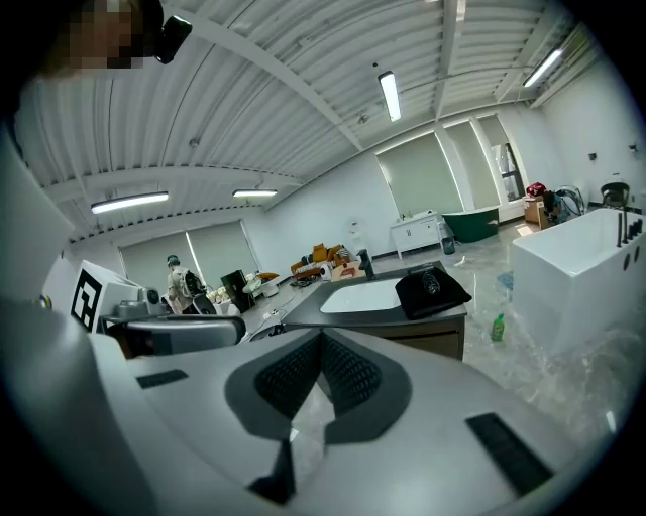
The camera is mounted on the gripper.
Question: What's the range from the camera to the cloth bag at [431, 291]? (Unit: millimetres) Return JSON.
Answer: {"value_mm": 434}

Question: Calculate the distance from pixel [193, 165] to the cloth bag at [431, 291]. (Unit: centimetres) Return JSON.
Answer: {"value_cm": 317.3}

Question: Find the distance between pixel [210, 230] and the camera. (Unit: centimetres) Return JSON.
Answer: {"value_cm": 383.0}

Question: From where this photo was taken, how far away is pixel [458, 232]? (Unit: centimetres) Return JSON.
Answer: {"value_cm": 248.6}

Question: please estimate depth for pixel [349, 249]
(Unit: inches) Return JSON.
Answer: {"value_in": 170.4}

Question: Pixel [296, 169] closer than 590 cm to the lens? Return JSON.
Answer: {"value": true}

